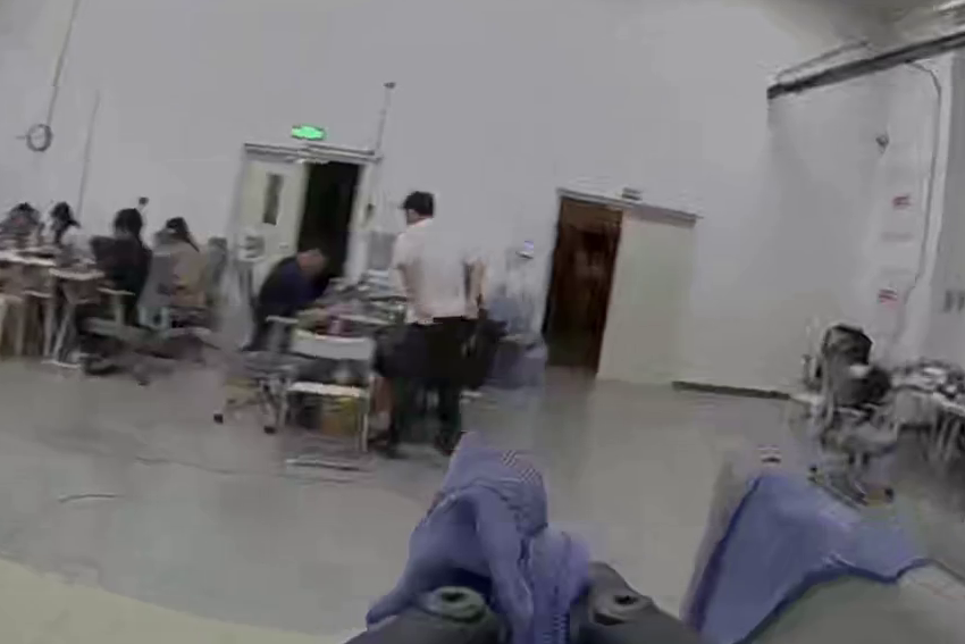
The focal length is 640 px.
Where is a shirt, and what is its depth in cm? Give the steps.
Position in the image: (431, 265)
Edge pixels: (415, 223), (447, 317)
Size in pixels = sqrt((447 - 415)^2 + (317 - 223)^2) = 99 px
Physical size: about 61.2 cm
Depth = focal length * physical size / size in pixels = 640 * 61.2 / 99 = 395.6 cm
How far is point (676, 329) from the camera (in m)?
7.53
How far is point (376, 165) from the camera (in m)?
6.82
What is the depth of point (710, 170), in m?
7.40
